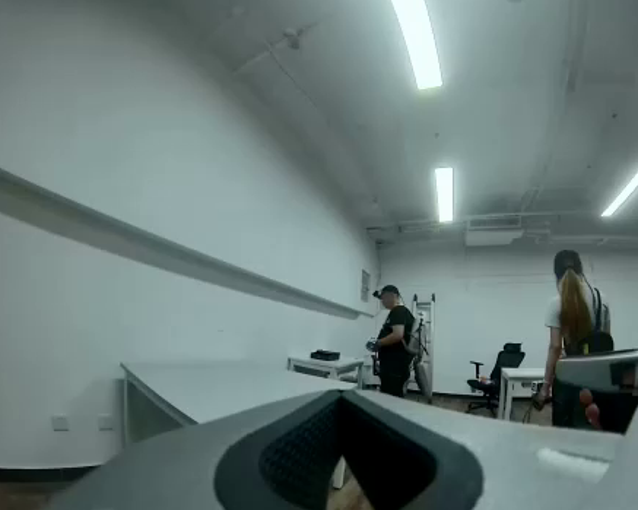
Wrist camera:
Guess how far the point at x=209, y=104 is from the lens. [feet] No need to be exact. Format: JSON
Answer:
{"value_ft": 5}
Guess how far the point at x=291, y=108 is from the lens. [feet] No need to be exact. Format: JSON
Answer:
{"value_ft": 7}
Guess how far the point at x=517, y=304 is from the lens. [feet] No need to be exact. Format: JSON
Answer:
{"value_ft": 9}
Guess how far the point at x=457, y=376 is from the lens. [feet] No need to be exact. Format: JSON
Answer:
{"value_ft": 10}
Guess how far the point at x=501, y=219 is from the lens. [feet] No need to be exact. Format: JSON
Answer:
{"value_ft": 10}
